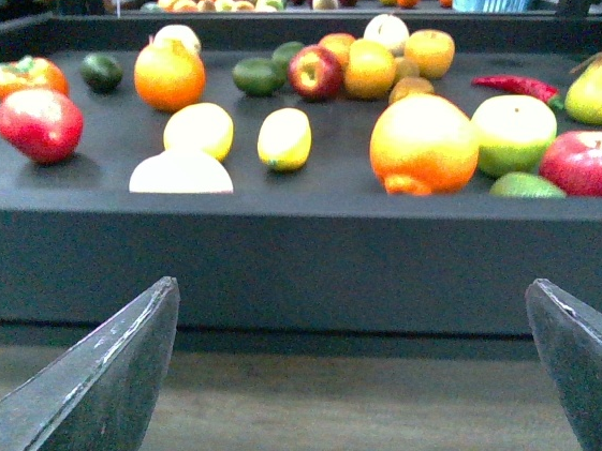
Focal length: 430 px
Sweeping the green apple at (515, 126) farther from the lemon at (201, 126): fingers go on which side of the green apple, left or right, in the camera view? Left
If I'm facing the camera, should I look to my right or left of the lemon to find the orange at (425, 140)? Left
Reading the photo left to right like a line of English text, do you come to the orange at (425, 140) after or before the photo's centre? After
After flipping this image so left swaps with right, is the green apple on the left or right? Left
